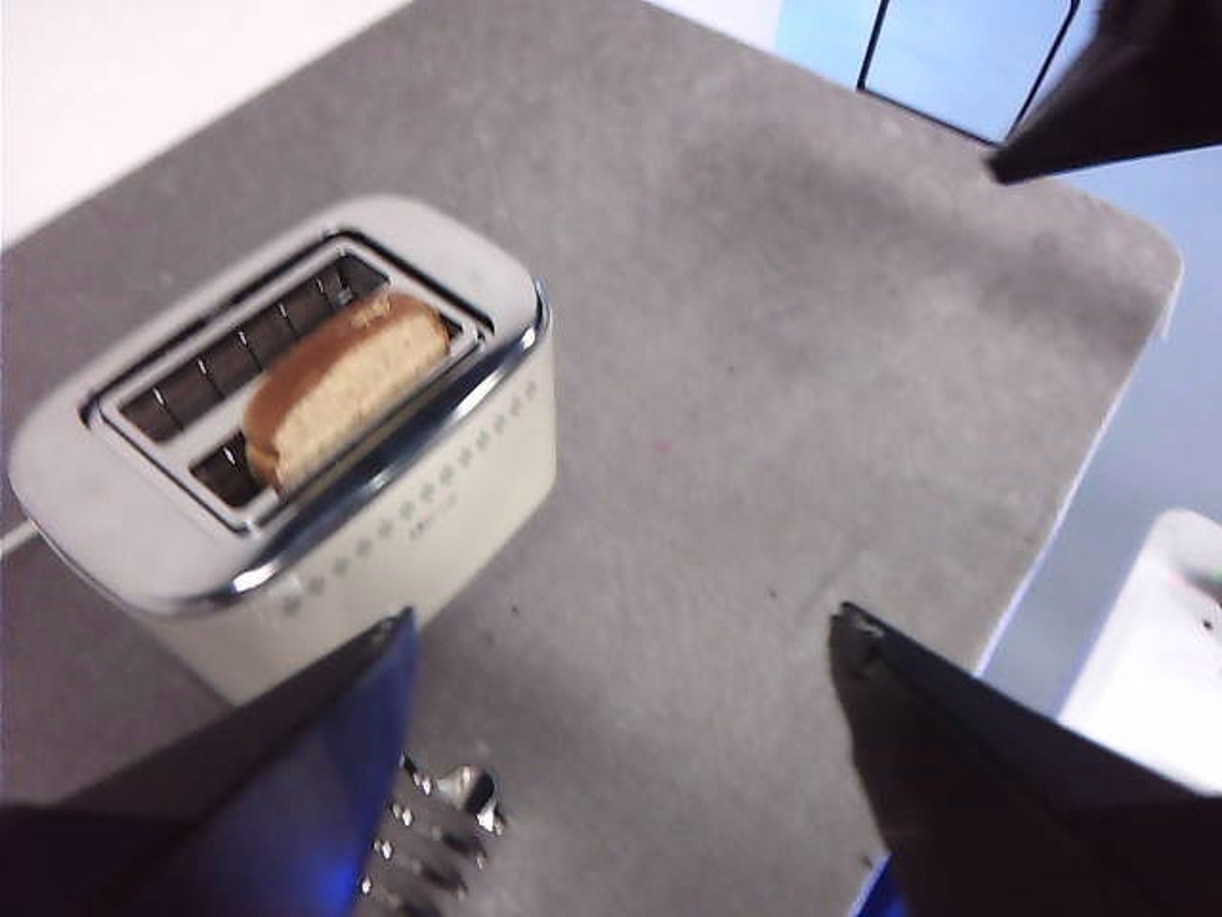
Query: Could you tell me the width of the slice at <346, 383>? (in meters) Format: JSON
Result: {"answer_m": 0.048}
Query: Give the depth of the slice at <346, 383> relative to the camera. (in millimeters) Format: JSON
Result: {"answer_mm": 398}
